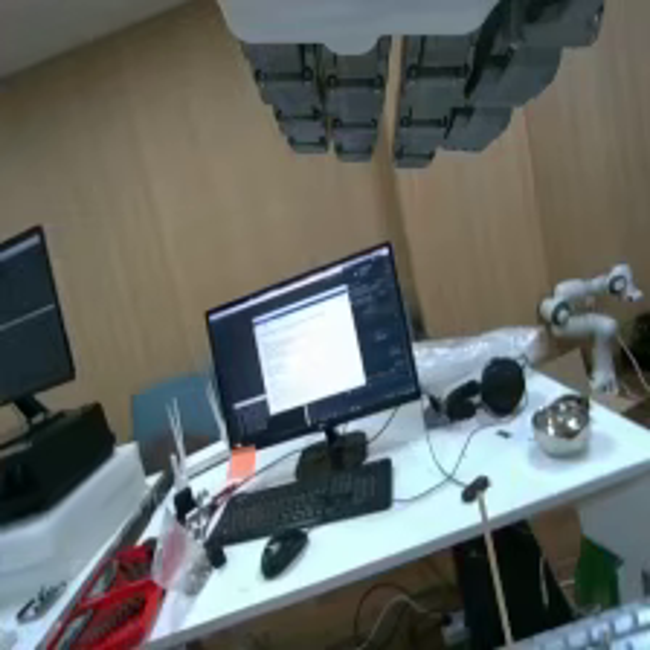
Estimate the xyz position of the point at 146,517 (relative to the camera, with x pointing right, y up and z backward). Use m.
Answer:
(-0.581, -0.466, -1.256)

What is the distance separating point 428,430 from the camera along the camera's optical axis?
107.7 centimetres

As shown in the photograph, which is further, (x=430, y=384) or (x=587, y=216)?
(x=587, y=216)

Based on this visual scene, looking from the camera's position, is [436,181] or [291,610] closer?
[291,610]

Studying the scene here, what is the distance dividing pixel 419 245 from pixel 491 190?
20.47 inches

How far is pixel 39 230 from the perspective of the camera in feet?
3.445

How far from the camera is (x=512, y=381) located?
100.9 cm

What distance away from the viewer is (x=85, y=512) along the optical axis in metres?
1.062

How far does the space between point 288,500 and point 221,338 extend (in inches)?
15.43

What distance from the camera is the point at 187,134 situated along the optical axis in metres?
2.638

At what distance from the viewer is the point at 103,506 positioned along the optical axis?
1.127m

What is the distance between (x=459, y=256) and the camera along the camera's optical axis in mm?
2565

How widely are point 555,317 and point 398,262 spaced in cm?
98.5

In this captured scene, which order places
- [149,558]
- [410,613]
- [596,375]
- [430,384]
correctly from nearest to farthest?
[149,558]
[430,384]
[410,613]
[596,375]

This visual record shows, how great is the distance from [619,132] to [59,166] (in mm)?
3805

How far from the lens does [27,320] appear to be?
1.057 metres

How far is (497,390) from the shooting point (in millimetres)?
1016

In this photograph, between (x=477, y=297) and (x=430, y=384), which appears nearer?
(x=430, y=384)

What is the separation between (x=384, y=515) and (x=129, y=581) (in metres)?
0.593

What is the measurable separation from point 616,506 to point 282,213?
7.425ft

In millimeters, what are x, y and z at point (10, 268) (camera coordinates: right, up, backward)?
(-855, 112, -1057)

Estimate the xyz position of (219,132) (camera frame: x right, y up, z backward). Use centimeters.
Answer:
(-73.0, 95.7, -262.5)

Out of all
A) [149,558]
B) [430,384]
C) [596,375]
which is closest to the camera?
[149,558]
